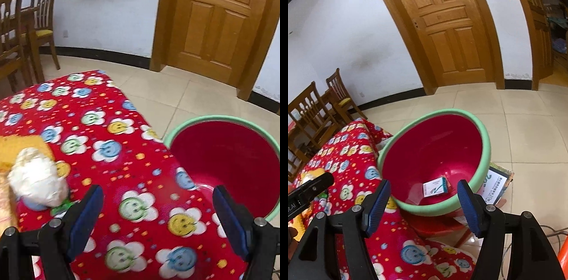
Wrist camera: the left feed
In terms of distance to the camera, between pixel (32,191) and the red flower cloth at (104,129) the larger belongs to the red flower cloth at (104,129).
In this image, the depth of pixel (158,149) is roughly 23.2 cm.
Pixel (219,60) sits deeper in the scene than the wooden door at (216,9), by 31.9 cm.
The depth of pixel (227,65) is 143.9 cm.
Of pixel (231,57) and pixel (219,117), the one sitting further away is pixel (231,57).
